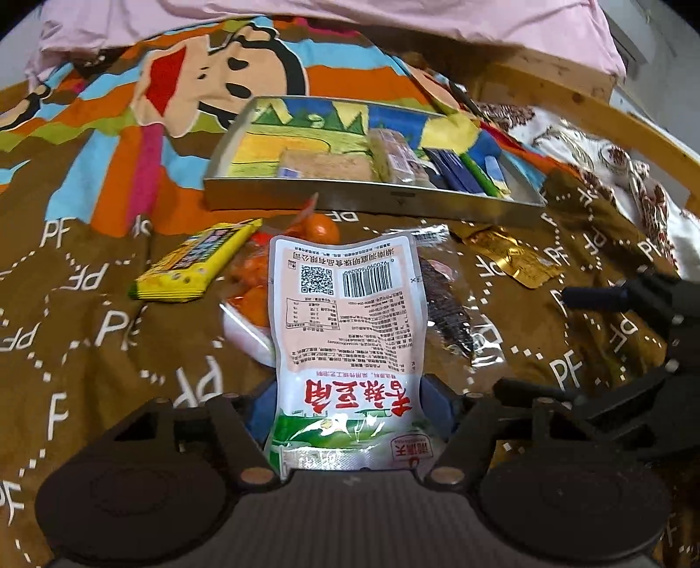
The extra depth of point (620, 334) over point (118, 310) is 1.9 inches.
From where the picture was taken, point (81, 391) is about 3.8 inches away.
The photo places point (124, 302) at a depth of 6.2 inches.
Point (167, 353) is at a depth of 5.4 inches.
